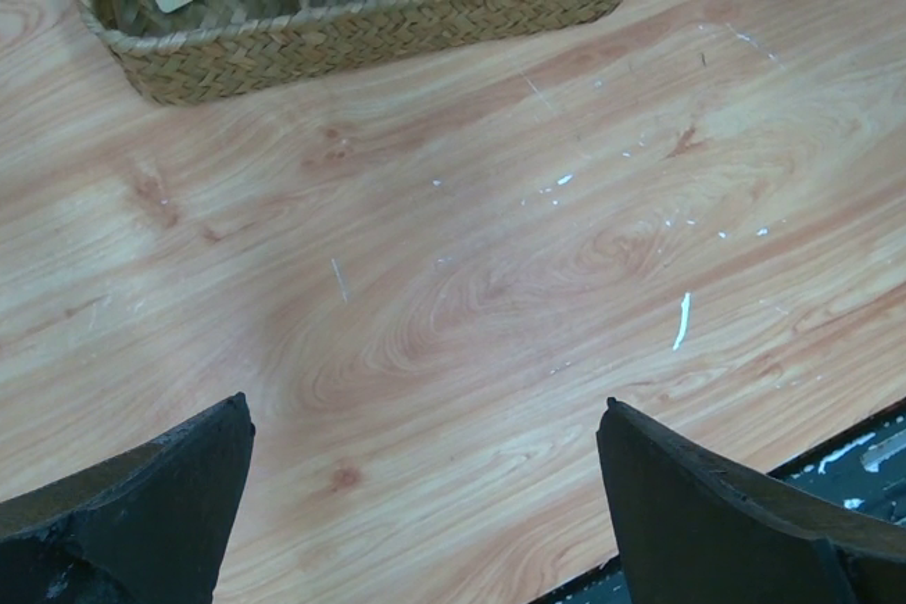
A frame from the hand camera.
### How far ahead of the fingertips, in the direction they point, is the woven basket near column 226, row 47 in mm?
Still 161 millimetres.

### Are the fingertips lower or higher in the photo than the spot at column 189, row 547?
The fingertips are higher in the photo.

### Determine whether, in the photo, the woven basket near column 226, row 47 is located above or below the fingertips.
The woven basket near column 226, row 47 appears above the fingertips in the photo.

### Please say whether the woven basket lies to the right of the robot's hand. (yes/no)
no

